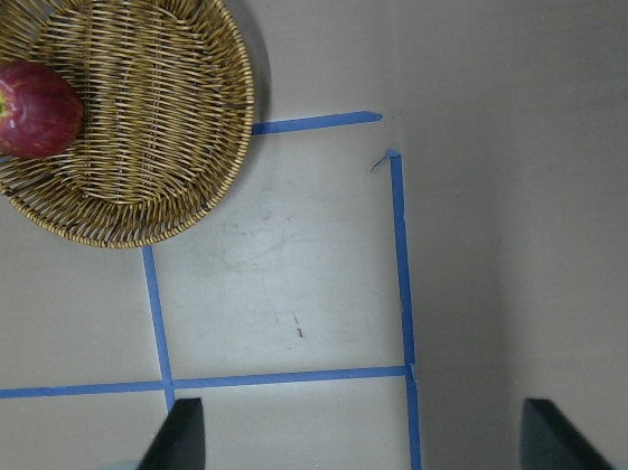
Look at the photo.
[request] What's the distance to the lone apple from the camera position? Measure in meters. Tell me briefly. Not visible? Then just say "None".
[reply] Relative to the camera, the lone apple sits at a depth of 0.402 meters.
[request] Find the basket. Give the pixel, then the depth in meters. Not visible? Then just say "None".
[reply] (161, 120), 0.459 meters
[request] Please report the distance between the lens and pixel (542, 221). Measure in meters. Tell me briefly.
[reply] Pixel (542, 221) sits 0.456 meters from the camera.
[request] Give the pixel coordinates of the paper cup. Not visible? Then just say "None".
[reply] None
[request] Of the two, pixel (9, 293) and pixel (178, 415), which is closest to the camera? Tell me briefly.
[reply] For pixel (9, 293) versus pixel (178, 415), closer to the camera is pixel (178, 415).
